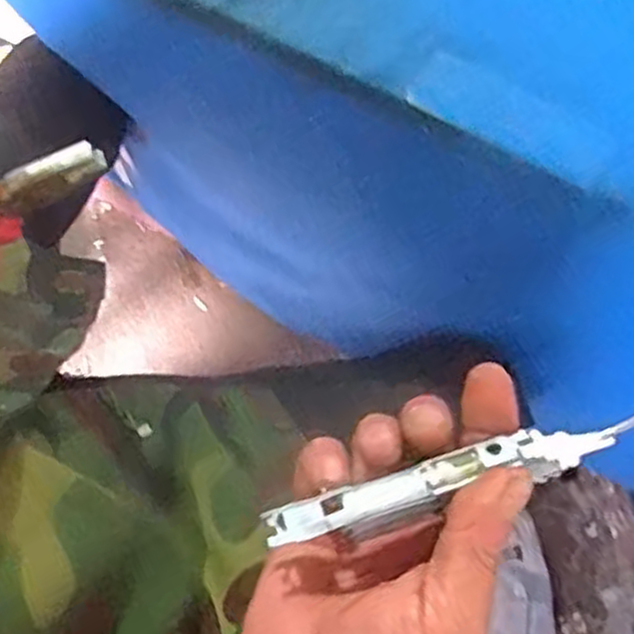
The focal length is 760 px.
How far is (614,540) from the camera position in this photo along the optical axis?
40.37 inches

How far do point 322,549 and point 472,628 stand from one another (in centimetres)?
7.0

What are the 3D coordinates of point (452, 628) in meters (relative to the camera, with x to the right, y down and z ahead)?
(0.043, 0.105, 0.280)

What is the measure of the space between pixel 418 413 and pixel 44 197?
19.7 cm

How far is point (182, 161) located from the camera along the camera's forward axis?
66.4cm

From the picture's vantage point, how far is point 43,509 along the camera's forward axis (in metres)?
0.344

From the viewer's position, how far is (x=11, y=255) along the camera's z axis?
0.519m

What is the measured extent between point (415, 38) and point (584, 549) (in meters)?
0.767

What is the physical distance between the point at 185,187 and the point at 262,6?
0.268 m

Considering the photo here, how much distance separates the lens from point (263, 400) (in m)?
0.555

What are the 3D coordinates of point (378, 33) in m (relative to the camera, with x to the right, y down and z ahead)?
(0.035, -0.171, 0.463)

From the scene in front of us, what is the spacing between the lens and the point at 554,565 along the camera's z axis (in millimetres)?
1034

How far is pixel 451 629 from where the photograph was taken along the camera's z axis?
0.280 meters

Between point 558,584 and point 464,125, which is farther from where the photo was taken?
point 558,584

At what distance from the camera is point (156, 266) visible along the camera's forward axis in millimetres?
1057

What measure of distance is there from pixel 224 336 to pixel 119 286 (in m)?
0.165

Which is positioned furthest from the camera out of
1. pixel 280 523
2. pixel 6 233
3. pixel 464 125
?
pixel 464 125

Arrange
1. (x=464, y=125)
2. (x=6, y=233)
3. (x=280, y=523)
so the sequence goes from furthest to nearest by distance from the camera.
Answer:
(x=464, y=125)
(x=6, y=233)
(x=280, y=523)

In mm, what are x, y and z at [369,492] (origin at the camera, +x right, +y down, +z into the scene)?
(18, 67, 310)

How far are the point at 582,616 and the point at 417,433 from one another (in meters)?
0.795

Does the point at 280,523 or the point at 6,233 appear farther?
the point at 6,233

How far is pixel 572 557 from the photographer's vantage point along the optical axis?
1032 mm

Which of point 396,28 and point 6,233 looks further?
point 396,28
